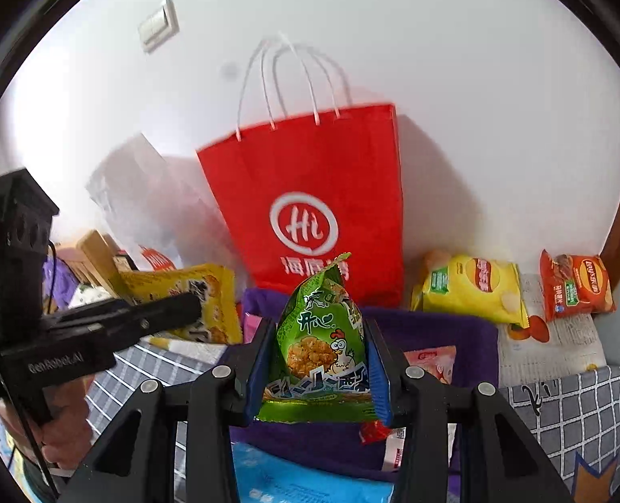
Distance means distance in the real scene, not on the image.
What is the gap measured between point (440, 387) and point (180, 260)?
369mm

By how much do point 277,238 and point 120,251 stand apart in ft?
2.515

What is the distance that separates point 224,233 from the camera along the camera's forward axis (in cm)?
39.0

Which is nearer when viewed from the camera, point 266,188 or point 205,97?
point 266,188

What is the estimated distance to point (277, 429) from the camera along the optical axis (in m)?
0.227

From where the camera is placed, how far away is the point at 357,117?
0.188 m

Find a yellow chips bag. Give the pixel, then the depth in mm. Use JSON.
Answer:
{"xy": [474, 286], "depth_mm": 290}

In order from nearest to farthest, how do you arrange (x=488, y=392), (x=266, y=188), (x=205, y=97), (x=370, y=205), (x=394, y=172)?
1. (x=488, y=392)
2. (x=394, y=172)
3. (x=370, y=205)
4. (x=266, y=188)
5. (x=205, y=97)

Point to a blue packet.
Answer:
(297, 483)

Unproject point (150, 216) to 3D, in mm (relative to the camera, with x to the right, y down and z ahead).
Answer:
(-226, -52, 297)

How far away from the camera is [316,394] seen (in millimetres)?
88

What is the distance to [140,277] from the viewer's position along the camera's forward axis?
0.413 feet

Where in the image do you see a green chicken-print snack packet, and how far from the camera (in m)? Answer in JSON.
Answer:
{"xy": [320, 346], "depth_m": 0.092}

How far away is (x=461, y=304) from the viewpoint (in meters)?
0.282

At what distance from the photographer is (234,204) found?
30.1 cm

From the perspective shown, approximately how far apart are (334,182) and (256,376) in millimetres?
201

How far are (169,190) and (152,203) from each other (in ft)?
0.110

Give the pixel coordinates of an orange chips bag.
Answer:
(575, 286)

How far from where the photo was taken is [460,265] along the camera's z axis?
0.318m

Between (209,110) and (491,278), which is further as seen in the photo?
(209,110)

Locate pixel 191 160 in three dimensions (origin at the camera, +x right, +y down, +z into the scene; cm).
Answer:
(-21.1, -16.3, 38.6)
